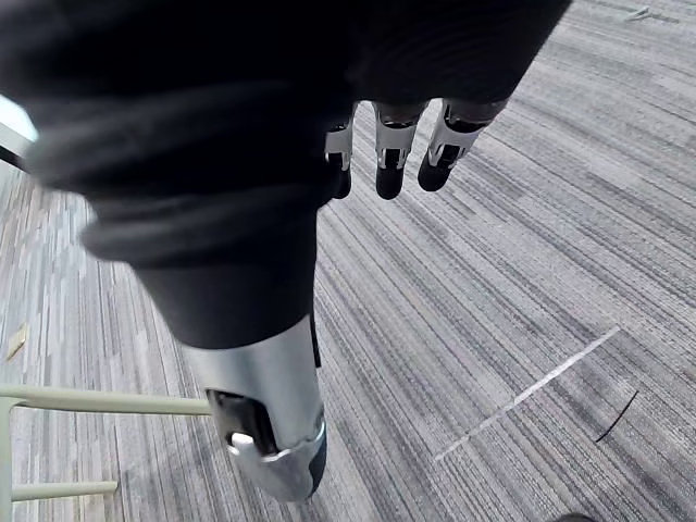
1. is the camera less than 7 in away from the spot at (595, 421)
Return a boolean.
False
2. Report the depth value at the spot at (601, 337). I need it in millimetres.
Roughly 479 mm.
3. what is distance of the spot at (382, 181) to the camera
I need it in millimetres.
Roughly 181 mm.
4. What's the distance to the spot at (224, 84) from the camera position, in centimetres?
Roughly 4 cm.
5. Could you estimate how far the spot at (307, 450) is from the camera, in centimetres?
Roughly 7 cm.
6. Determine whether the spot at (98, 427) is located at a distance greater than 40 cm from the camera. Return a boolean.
True
